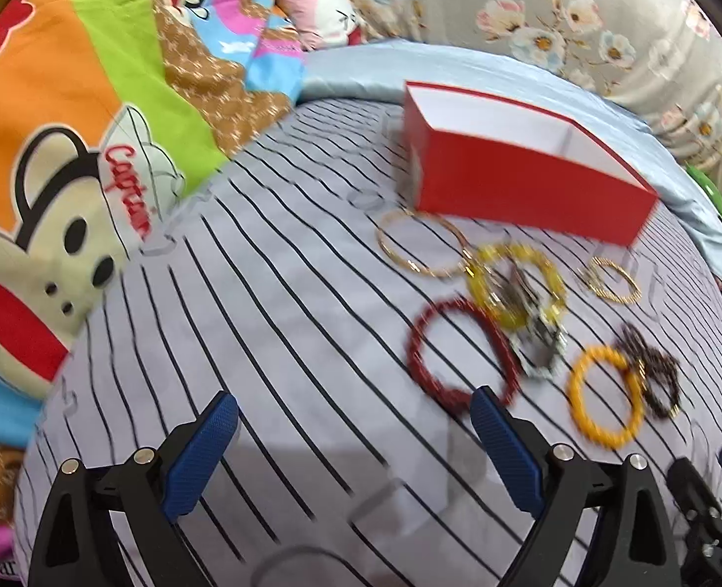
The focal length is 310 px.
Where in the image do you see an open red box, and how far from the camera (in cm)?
[523, 179], 17.9 cm

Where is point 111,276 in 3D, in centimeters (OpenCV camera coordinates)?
(-18.5, -1.5, 17.1)

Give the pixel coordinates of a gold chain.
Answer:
(618,289)

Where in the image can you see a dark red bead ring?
(418, 358)

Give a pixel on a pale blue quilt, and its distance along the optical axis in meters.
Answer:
(475, 71), 0.573 meters

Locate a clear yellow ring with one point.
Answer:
(479, 278)

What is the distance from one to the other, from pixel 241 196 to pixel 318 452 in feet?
0.648

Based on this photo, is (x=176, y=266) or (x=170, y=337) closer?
(x=170, y=337)

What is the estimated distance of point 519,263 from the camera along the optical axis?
0.615 feet

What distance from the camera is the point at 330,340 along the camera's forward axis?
14.8 cm

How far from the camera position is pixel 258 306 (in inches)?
6.24

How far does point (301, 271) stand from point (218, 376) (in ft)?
0.248

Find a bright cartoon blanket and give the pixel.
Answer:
[55,130]

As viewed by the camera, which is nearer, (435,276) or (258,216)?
(435,276)

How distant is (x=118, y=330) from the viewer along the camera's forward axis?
0.142m

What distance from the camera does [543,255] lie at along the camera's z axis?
0.611 feet

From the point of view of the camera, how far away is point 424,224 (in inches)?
8.16

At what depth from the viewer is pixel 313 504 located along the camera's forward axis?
99 mm

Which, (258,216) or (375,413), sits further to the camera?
(258,216)

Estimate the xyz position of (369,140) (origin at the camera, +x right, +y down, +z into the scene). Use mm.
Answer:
(10, -164, 297)

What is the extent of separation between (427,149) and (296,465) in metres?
0.190

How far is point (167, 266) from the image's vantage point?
0.175m

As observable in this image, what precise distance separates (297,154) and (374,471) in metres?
0.271
